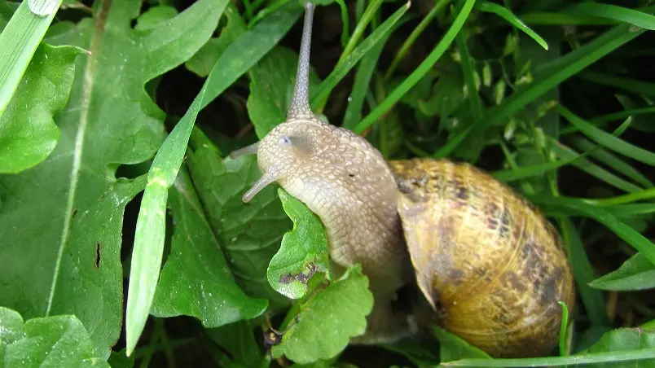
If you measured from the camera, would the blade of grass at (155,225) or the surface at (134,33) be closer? the blade of grass at (155,225)
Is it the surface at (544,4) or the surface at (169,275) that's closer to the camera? the surface at (169,275)
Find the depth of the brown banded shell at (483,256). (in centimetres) 12.7cm
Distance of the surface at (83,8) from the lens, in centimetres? 13.3cm
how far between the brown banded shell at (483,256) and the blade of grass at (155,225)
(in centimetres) 4.7cm
